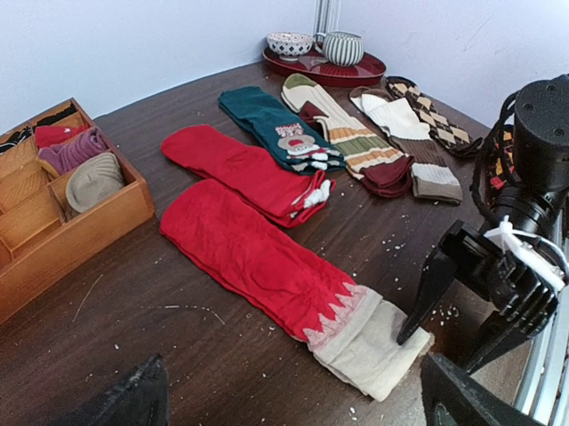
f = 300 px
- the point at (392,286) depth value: 26 cm
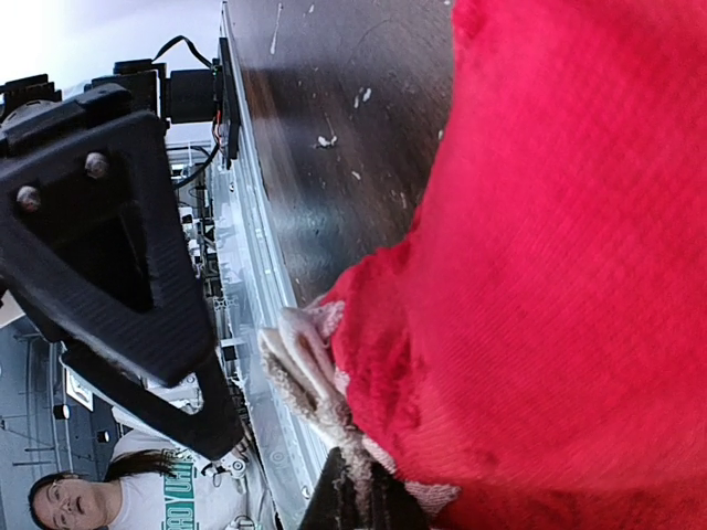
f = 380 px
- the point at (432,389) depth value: 7 cm
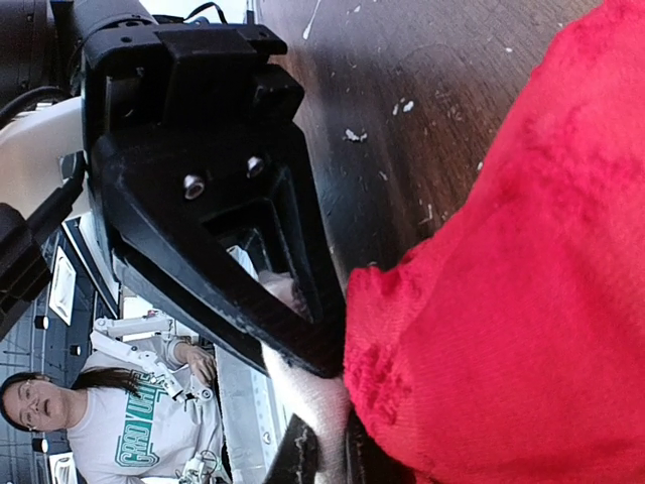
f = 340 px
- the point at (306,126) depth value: 17 cm
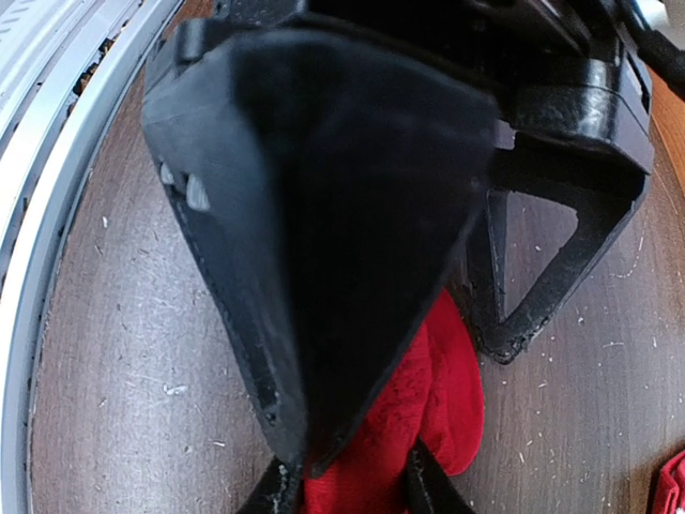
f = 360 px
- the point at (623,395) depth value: 13 cm
